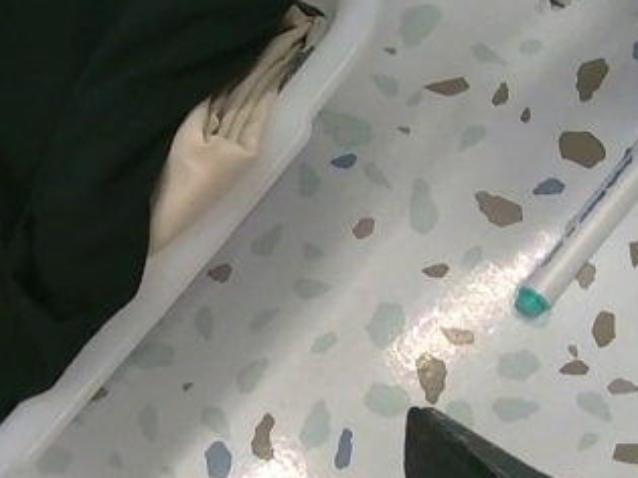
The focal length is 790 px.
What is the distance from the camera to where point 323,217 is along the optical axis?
1.147ft

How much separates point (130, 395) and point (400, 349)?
0.120m

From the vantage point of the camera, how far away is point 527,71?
0.351 m

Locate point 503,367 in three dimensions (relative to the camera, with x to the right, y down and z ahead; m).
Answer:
(0.072, 0.051, 0.321)

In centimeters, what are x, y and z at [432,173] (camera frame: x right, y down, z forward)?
(4.7, -2.7, 34.6)

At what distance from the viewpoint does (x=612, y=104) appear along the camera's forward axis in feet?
1.119

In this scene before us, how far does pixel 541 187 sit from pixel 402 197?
0.056m

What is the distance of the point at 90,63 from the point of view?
228mm

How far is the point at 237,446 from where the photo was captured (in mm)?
330

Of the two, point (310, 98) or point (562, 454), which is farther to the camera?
point (562, 454)

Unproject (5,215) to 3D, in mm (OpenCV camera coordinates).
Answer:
(-102, -8, 247)

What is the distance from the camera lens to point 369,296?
0.337 meters

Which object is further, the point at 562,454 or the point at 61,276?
the point at 562,454

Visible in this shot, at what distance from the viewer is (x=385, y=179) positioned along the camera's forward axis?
0.349 metres

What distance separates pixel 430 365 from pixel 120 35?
0.181 metres

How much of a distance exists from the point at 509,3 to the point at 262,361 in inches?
7.42

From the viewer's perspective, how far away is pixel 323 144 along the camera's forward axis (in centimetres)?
35.8

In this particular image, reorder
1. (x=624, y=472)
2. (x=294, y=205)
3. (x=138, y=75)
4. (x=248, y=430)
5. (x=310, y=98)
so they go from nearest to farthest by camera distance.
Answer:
1. (x=138, y=75)
2. (x=310, y=98)
3. (x=624, y=472)
4. (x=248, y=430)
5. (x=294, y=205)

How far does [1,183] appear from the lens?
0.249m

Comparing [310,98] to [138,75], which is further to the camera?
[310,98]

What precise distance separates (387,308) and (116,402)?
0.417ft

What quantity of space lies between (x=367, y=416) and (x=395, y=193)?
0.313 ft

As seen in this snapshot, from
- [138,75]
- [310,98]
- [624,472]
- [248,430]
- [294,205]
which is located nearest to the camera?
[138,75]
